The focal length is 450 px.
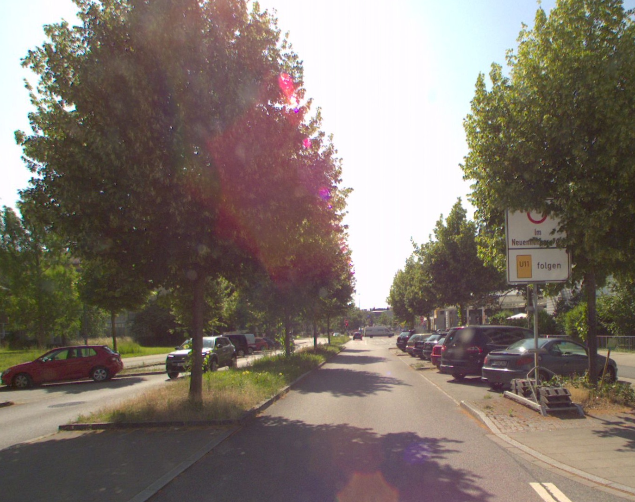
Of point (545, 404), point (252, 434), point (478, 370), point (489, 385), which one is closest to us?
point (252, 434)

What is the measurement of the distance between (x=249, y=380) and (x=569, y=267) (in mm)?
7075

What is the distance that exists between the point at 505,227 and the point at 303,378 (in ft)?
26.8

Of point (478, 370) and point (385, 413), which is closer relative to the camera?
point (385, 413)

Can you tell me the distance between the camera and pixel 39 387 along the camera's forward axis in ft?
54.9

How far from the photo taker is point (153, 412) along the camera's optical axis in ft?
25.6

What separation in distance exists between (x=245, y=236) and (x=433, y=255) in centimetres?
1296

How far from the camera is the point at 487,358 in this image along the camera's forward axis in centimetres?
1085

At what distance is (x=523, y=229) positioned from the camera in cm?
833

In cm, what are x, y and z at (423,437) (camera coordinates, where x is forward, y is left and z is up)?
(589, -150, -258)

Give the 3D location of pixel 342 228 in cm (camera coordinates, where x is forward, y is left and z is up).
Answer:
(1040, -62, 48)

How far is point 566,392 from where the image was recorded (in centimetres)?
701

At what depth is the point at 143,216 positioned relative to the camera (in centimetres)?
775

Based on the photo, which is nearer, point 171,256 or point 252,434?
point 252,434

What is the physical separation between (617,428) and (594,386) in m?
2.09

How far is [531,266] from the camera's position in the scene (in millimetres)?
8213

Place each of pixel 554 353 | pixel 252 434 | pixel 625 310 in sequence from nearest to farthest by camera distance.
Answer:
pixel 252 434 → pixel 554 353 → pixel 625 310

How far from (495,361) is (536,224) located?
12.6ft

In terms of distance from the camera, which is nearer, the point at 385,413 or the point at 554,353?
the point at 385,413

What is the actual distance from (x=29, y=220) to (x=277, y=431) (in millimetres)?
5767

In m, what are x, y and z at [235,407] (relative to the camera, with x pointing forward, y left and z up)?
(7.58, 1.38, -2.64)

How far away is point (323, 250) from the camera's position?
63.4 ft

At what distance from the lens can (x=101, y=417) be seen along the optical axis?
774 cm
